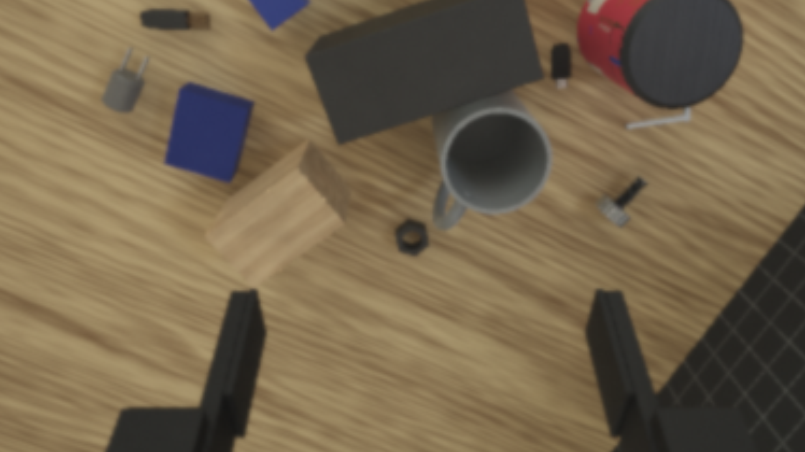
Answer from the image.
Q1. How much lateral travel brings the tool tip in line with the plug at <560, 65>?
A1. 10.8 cm to the right.

Q2. What's the remaining forward stroke to the mug?
A2. 32.9 cm.

Q3. How far are the tips of the gripper jaws from the block at <280, 214>?
A3. 33.6 cm.

